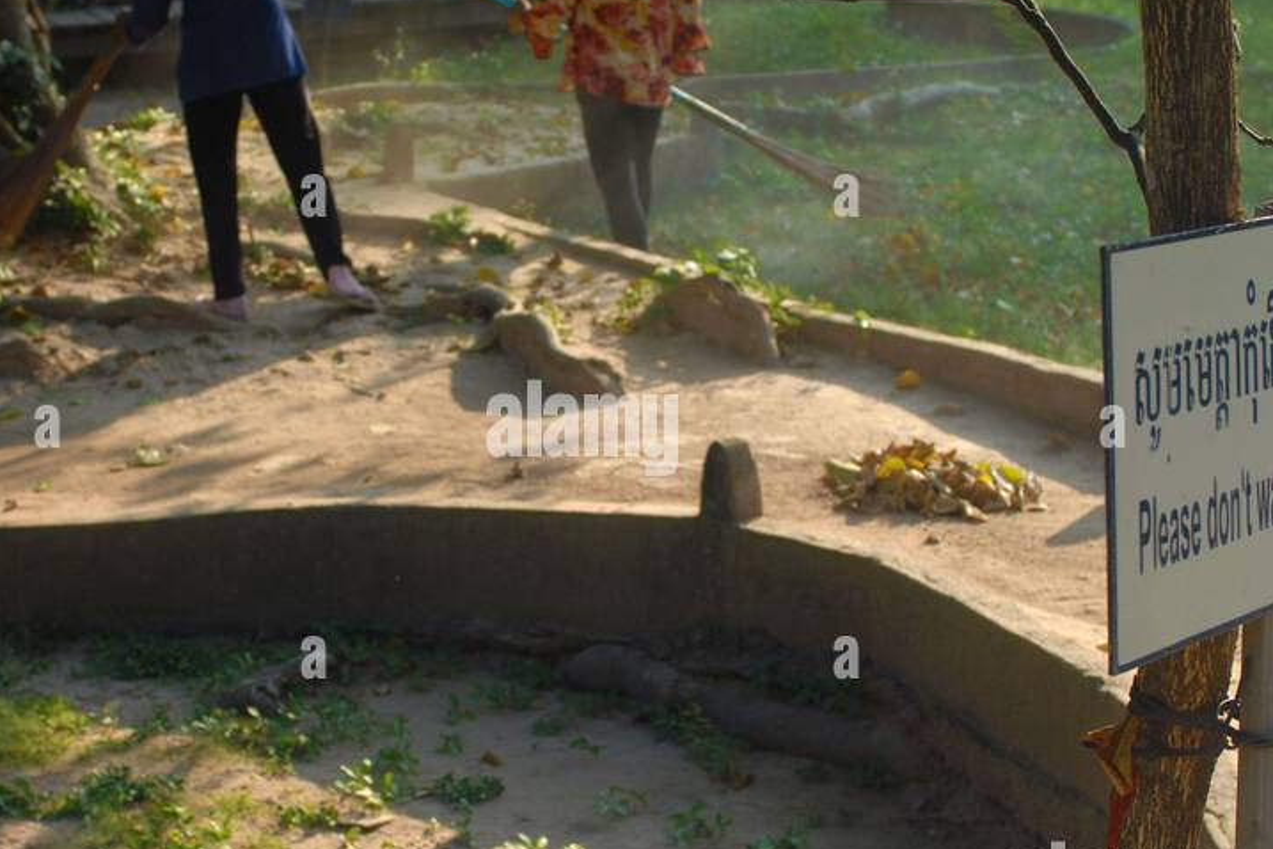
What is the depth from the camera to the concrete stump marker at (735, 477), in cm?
706.2
